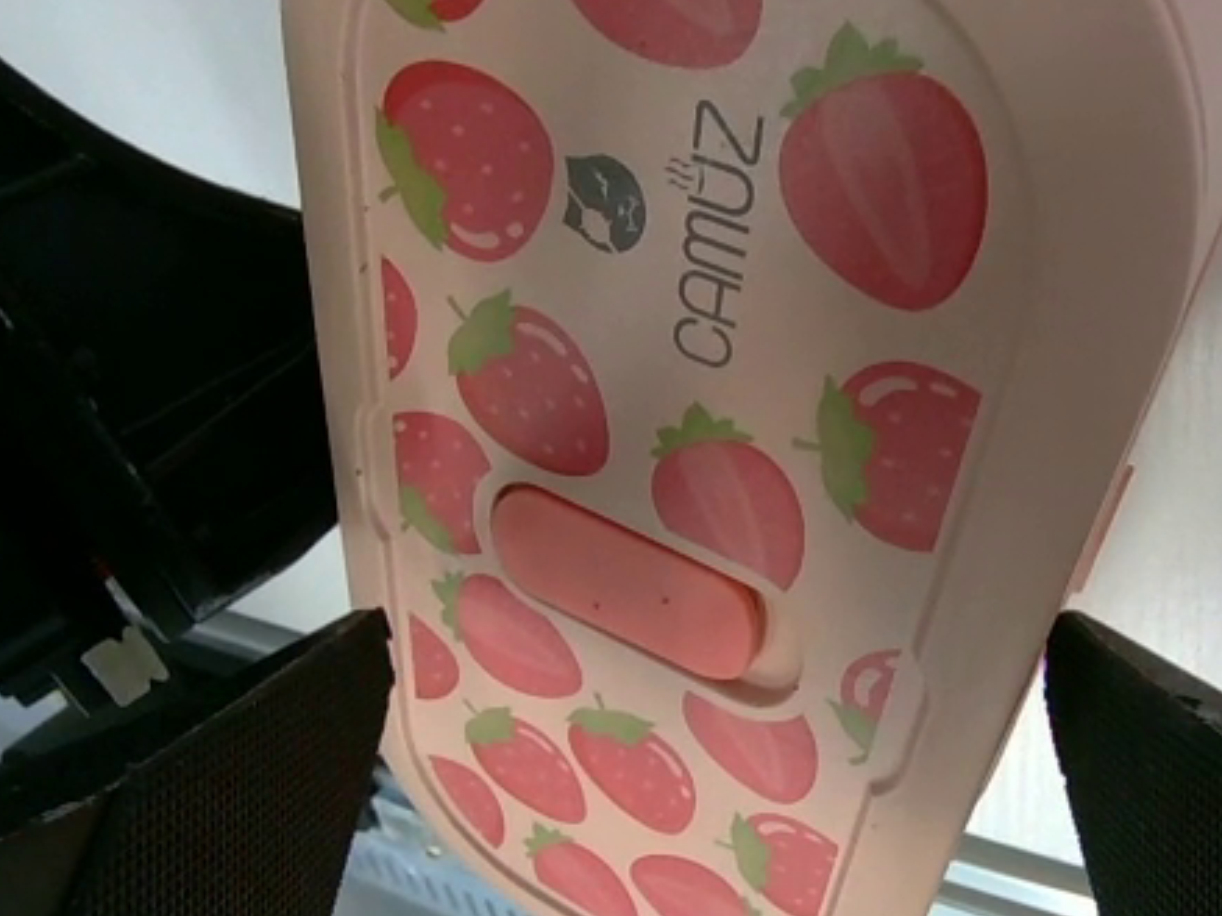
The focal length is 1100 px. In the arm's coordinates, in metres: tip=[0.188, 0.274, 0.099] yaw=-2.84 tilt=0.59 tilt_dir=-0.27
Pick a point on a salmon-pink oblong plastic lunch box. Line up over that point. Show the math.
Salmon-pink oblong plastic lunch box: pixel (778, 151)
Going straight down, the gripper lands at: (710, 622)
Error right in the picture ≈ 0.010 m
Error up in the picture ≈ 0.067 m
Picture right, in the arm's axes = (cos(yaw), sin(yaw)) = (cos(-2.84), sin(-2.84)) = (-0.955, -0.297)
Picture up, in the arm's axes = (-sin(yaw), cos(yaw)) = (0.297, -0.955)
Move = error right * picture right + error up * picture up = 0.010 * (-0.955, -0.297) + 0.067 * (0.297, -0.955) = (0.010, -0.067) m
New position = tip + move = (0.188, 0.274) + (0.010, -0.067) = (0.198, 0.207) m
Length of the move = sqrt(0.010^2 + (-0.067)^2) = 0.068 m
Lined up before the move (within 0.02 m)? 0.068 >= 0.02, so no
